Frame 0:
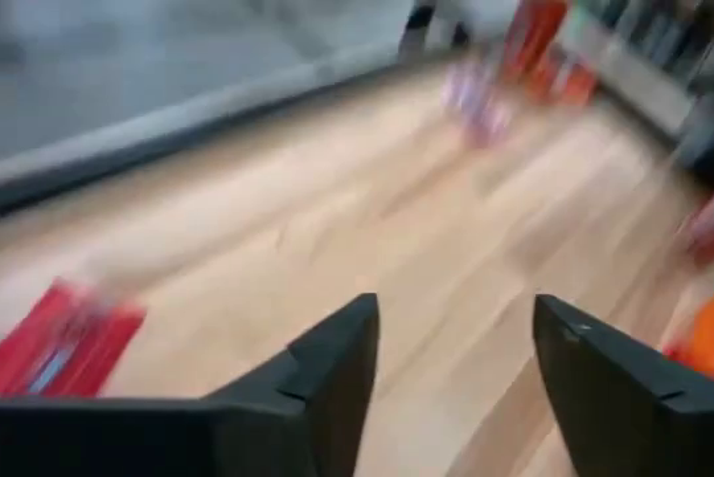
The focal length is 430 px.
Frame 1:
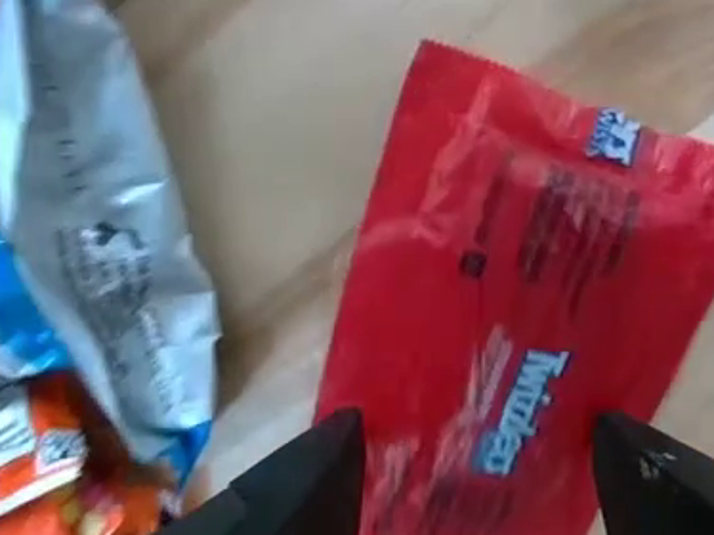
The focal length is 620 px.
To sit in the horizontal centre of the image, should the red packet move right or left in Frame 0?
right
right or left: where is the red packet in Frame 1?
right
